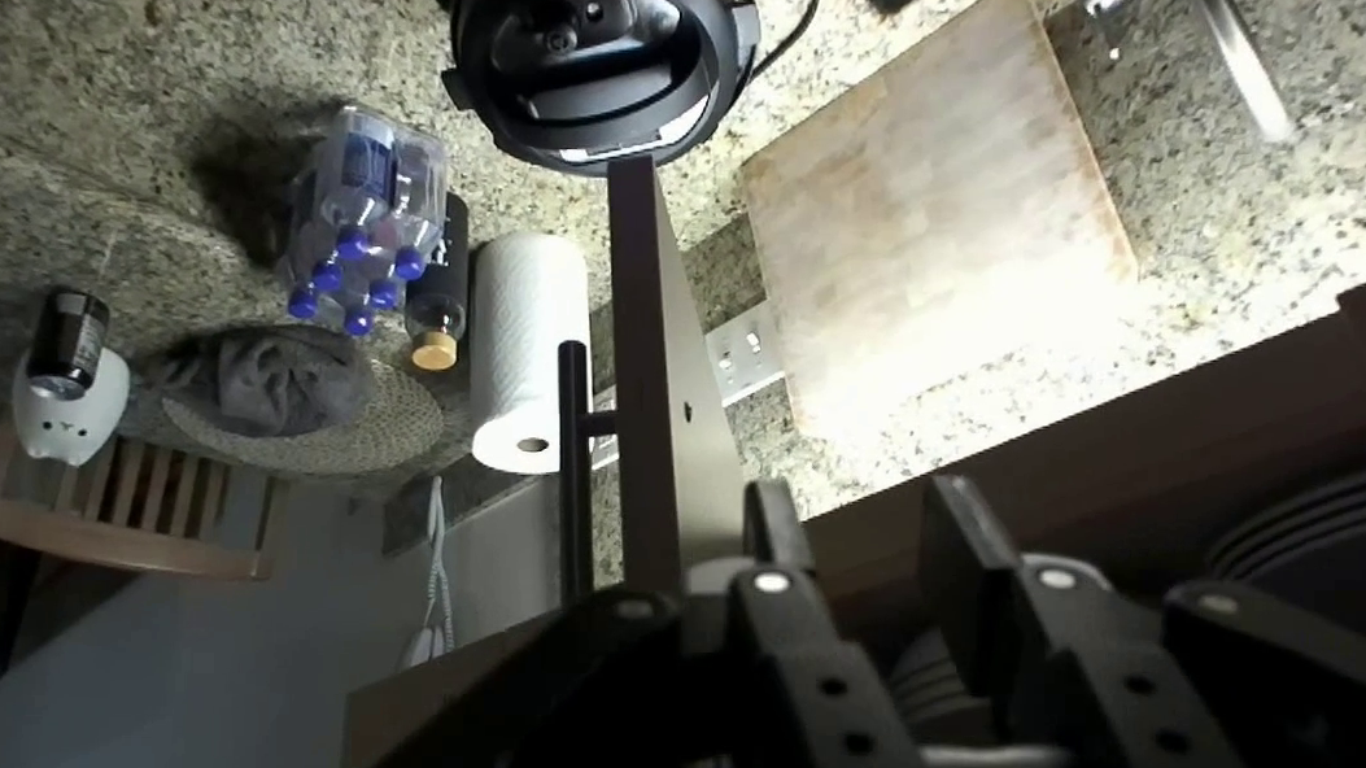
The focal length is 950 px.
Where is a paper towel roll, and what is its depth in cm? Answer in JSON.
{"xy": [529, 326], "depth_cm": 119.6}
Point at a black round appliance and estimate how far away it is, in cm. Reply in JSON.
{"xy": [599, 97], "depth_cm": 72.6}
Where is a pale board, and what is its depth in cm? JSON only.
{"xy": [939, 209], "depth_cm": 98.8}
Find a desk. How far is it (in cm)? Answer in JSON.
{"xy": [184, 65], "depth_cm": 96.0}
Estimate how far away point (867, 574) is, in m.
0.61
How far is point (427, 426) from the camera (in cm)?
144.1
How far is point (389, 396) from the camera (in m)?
1.35
